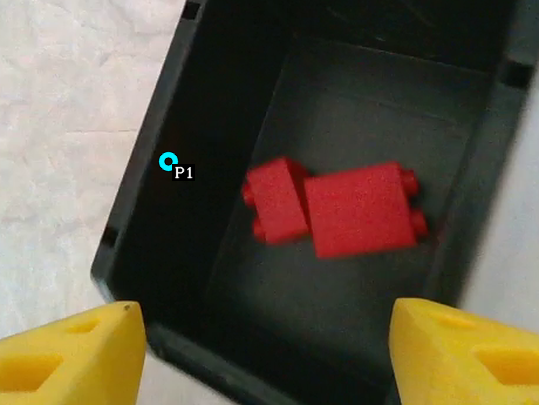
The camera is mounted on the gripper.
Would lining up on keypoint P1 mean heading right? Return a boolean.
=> False
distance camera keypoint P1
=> 177 mm.
